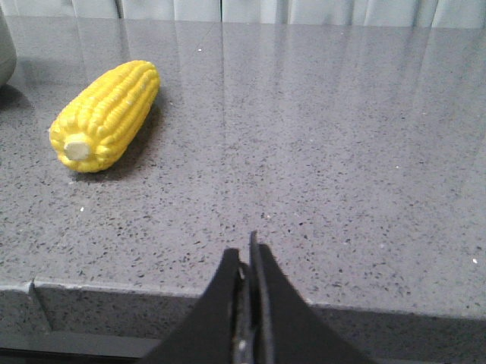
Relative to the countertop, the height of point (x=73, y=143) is 1.3 in.
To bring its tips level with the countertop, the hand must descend 2.3 in.
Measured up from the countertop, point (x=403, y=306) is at 0.0 in.
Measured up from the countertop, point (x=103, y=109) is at 1.8 in.
